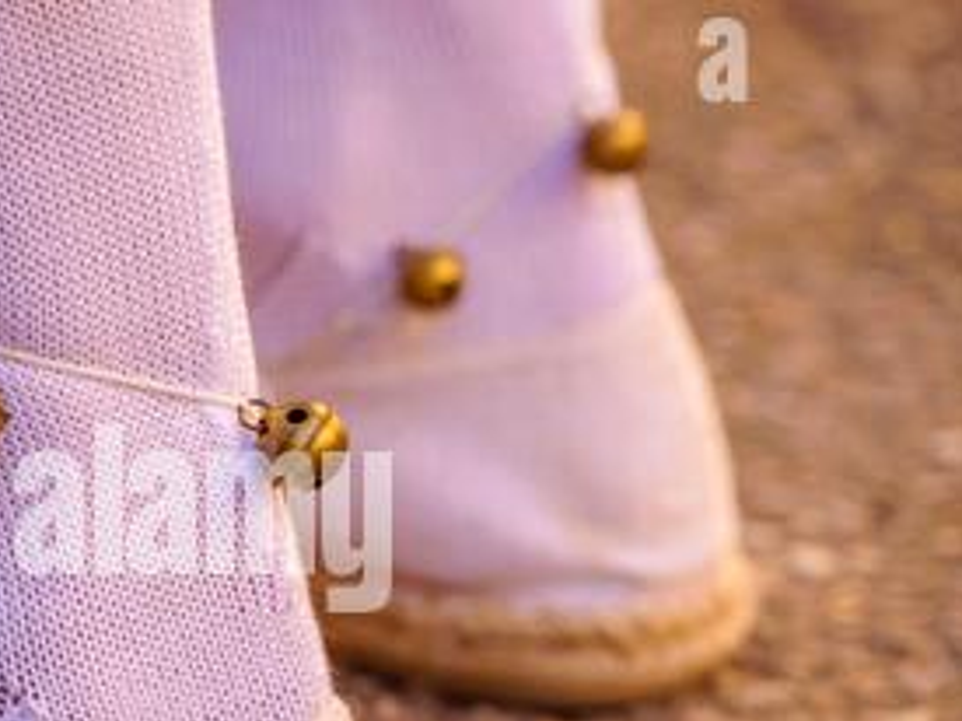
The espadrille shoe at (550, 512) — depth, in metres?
0.863 metres.
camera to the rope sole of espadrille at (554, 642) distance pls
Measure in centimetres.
86.7 centimetres.
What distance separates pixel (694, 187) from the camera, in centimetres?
119.9 centimetres.
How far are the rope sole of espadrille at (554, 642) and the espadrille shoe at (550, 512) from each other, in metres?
0.028 metres.
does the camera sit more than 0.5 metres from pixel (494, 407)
Yes.
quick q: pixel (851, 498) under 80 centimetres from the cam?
No.
